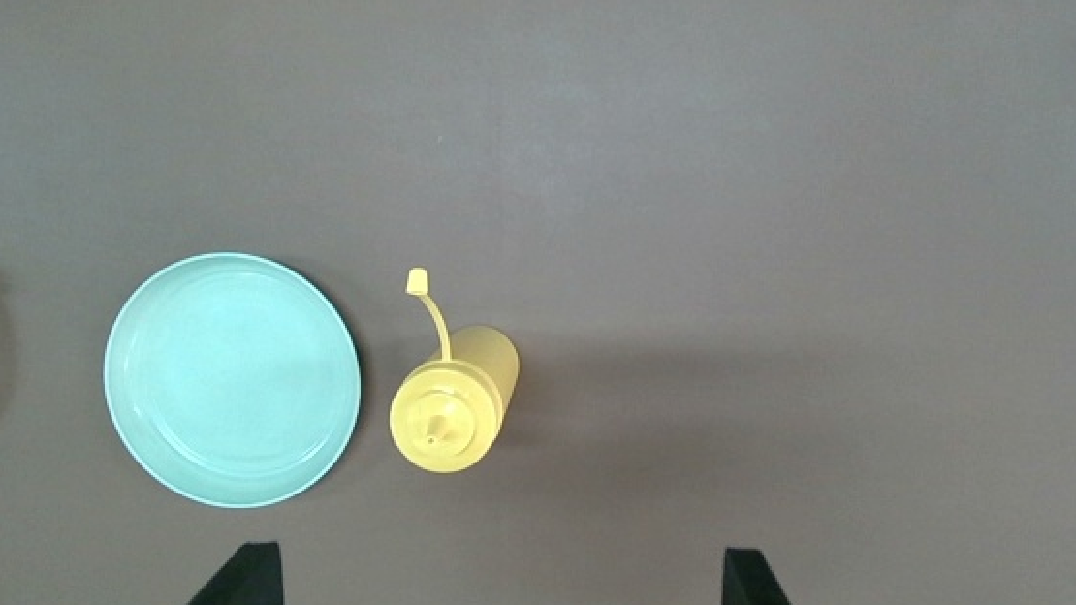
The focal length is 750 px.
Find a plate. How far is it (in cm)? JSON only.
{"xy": [233, 367], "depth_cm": 58.2}
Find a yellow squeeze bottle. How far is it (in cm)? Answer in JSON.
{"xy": [448, 406], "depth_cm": 41.6}
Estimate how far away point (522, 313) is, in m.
0.581
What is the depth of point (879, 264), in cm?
57.1
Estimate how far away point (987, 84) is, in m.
0.557
